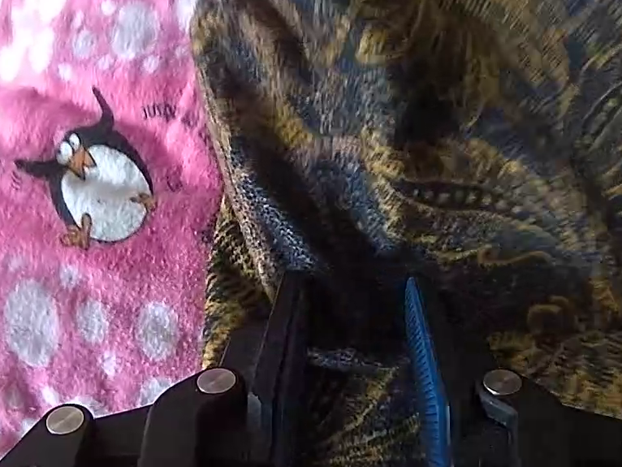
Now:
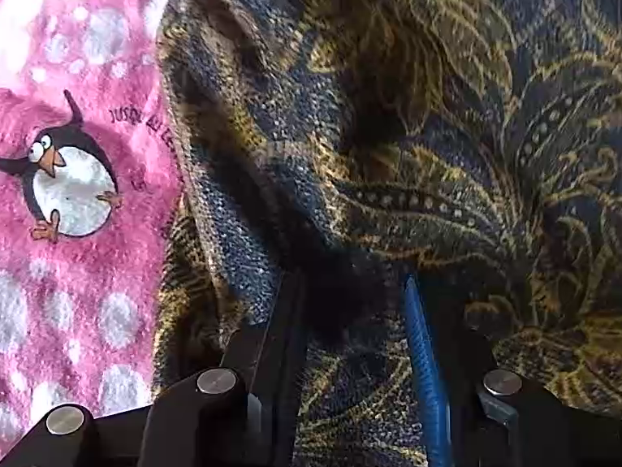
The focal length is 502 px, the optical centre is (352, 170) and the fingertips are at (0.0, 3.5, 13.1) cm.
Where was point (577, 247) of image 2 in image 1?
out of view
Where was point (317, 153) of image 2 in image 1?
[369, 149]
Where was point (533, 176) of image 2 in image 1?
[593, 168]
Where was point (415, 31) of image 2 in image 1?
[465, 17]
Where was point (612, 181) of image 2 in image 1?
out of view
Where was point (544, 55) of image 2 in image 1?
[599, 41]
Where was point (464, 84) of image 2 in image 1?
[519, 72]
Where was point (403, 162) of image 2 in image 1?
[459, 156]
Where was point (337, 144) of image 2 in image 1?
[391, 139]
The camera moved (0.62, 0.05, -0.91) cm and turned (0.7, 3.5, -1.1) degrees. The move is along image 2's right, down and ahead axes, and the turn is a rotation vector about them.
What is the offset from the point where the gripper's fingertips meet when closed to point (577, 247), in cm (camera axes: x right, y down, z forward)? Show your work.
Same point in image 1: out of view, so can't triangulate
Depth by eye ≈ 14.0 cm
Right of the camera ≈ 6.8 cm
Down from the camera ≈ 2.3 cm
Offset = (right, down, depth) - fingertips = (6.8, 2.3, 14.0) - (0.0, 3.5, 13.1) = (6.8, -1.2, 0.9) cm
Between the fingers? no
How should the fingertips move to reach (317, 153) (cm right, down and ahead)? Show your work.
Same point in image 1: (369, 149)
Lens distortion: small
Without the rotation = (369, 149) rotated by (-0.7, -3.5, 1.1) degrees = (339, 155)
Disparity in x = 339 - 317 = 22 px
Pixels from centre = 339 - 352 = -13 px
Depth = (focal length × move right - pixels from centre × move ahead) / disparity = (502 × 0.62 - (-13) × (-0.91)) / 22 = (311.24 - 11.83) / 22 = 299.41 / 22 = 13.6 cm
Right of the camera = (x - centre x) × depth / focal length = (317 - 352) × 13.6 / 502 = -0.9 cm
Down from the camera = (y - centre y) × depth / focal length = (153 - 170) × 13.6 / 502 = -0.5 cm
Offset = (right, down, depth) - fingertips = (-0.9, -0.5, 13.6) - (0.0, 3.5, 13.1) = (-0.9, -4.0, 0.5) cm
Between the fingers? no
